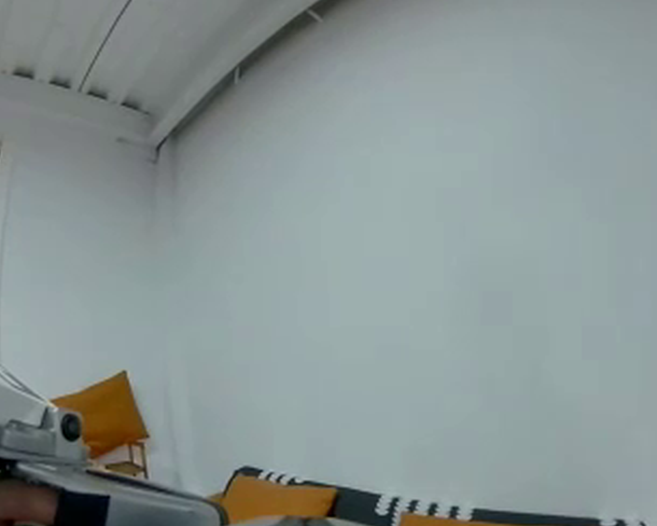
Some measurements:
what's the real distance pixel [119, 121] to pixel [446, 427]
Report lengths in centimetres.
276.8 cm.
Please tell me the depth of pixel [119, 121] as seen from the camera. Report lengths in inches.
84.6 in.
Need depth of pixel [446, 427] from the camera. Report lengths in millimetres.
802 mm.
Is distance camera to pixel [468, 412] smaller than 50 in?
Yes.
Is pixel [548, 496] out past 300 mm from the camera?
Yes.
